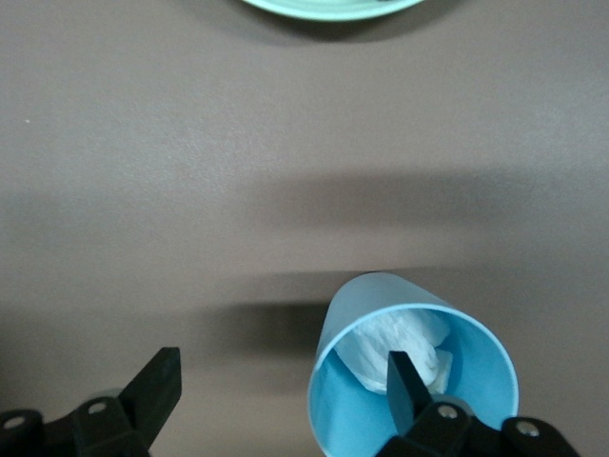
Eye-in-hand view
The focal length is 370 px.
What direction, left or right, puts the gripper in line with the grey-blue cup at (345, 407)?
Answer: right
